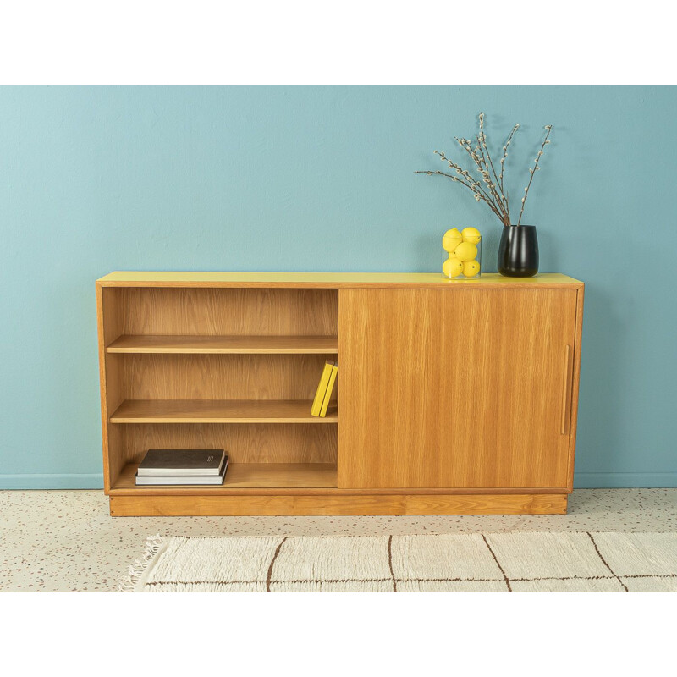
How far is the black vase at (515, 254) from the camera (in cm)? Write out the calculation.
Endpoints: (518, 225), (518, 277)
True size ≈ 23.2 cm
Apparent size = 277 - 225 = 52 px
Focal length ≈ 750 px
Depth = focal length * true size / apparent size = 750 * 23.2 / 52 = 334.6 cm
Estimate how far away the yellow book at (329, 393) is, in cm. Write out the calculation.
Endpoints: (336, 363), (321, 417)
True size ≈ 24.6 cm
Apparent size = sqrt((336 - 321)^2 + (417 - 363)^2) = 56 px
Depth = focal length * true size / apparent size = 750 * 24.6 / 56 = 329.5 cm
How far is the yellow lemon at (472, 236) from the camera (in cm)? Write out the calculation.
Endpoints: (461, 235), (481, 235)
True size ≈ 8.7 cm
Apparent size = 481 - 461 = 20 px
Depth = focal length * true size / apparent size = 750 * 8.7 / 20 = 326.2 cm
